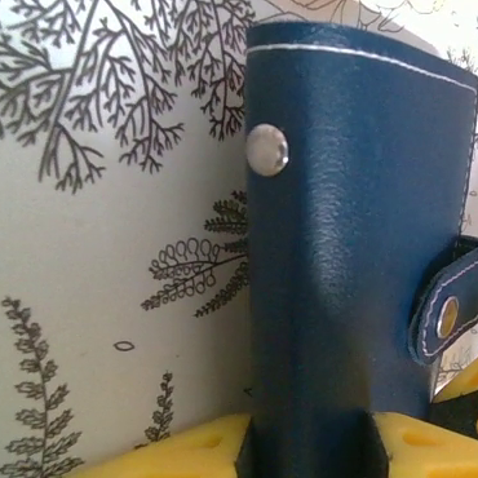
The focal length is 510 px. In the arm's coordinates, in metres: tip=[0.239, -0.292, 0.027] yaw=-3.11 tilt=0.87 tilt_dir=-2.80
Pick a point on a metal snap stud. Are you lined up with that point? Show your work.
Metal snap stud: at (268, 153)
Spot straight below the gripper: (312, 435)
Error right in the image ~ -0.015 m
Error up in the image ~ 0.052 m
Image right, in the arm's axes = (cos(yaw), sin(yaw)) = (cos(-3.11), sin(-3.11)) = (-1.000, -0.032)
Image up, in the arm's axes = (-sin(yaw), cos(yaw)) = (0.032, -1.000)
Move = error right * image right + error up * image up = -0.015 * (-1.000, -0.032) + 0.052 * (0.032, -1.000) = (0.017, -0.052) m
New position = tip + move = (0.239, -0.292) + (0.017, -0.052) = (0.256, -0.344) m
Length of the move = sqrt(0.017**2 + (-0.052)**2) = 0.055 m
Lined up (within 0.02 m)? 0.055 >= 0.02, so no
